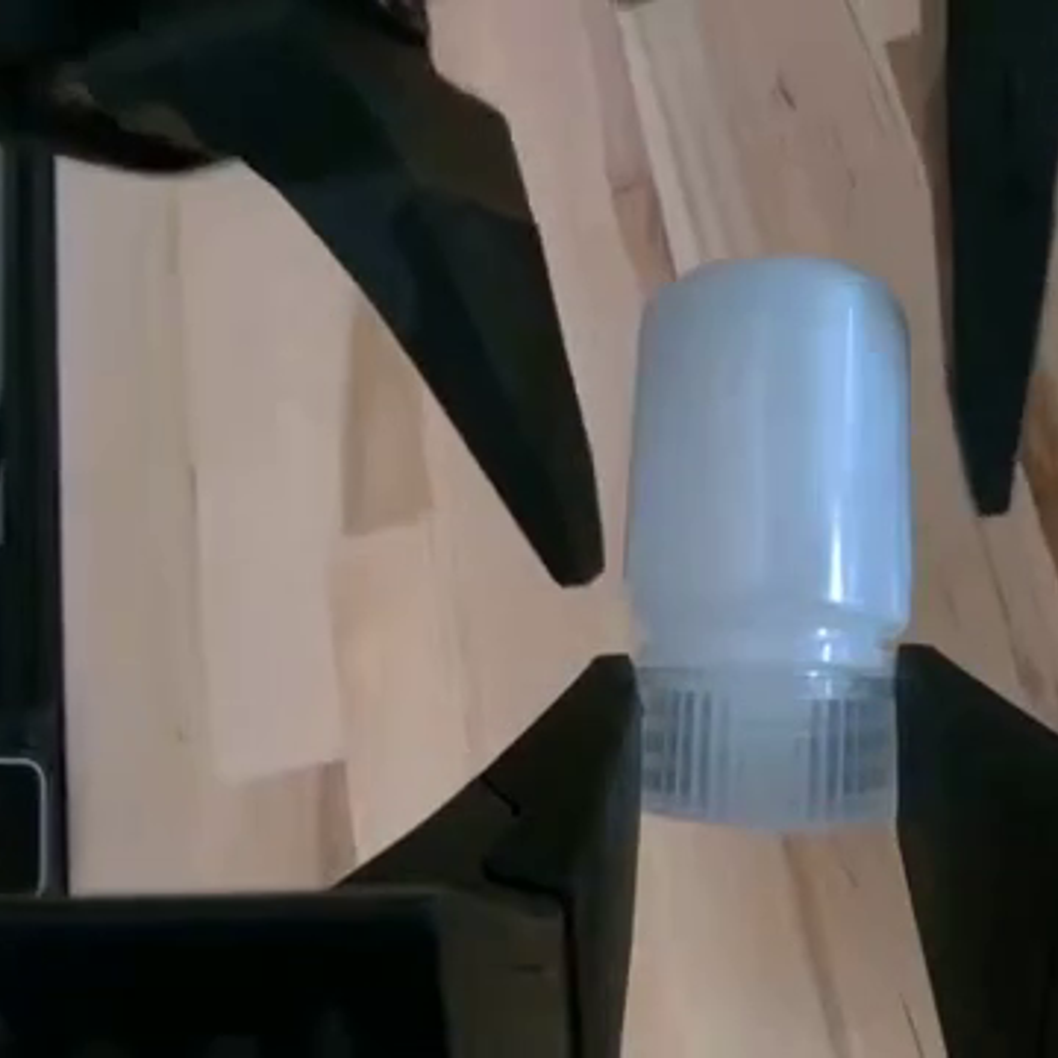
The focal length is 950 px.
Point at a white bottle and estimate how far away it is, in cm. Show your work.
Location: (774, 530)
Endpoints: (768, 260), (768, 830)
Span in pixels = 830 − 260 = 570 px
True span ≈ 6.4 cm
Depth = focal length × true span / span in pixels = 950 × 6.4 / 570 = 10.7 cm
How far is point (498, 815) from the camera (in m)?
0.068
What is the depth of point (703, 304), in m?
0.112
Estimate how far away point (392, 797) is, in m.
0.279
